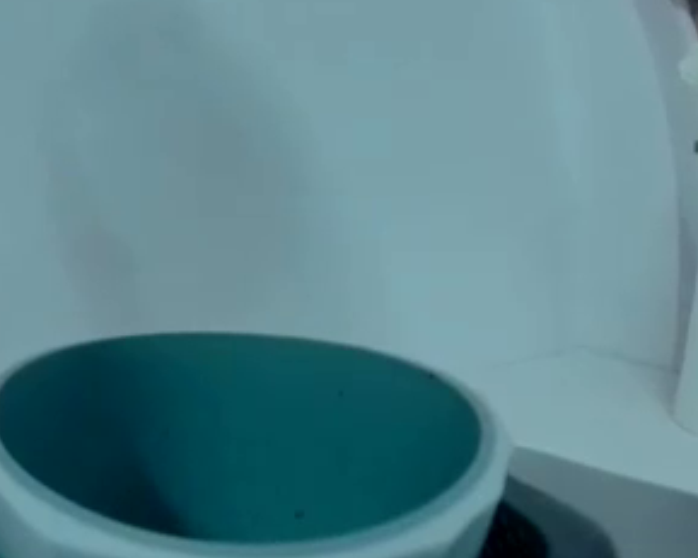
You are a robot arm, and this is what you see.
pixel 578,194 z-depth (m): 0.542
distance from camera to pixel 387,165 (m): 0.401
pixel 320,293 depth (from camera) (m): 0.382
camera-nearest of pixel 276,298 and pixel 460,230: pixel 276,298
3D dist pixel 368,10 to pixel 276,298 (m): 0.355
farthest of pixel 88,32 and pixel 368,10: pixel 368,10
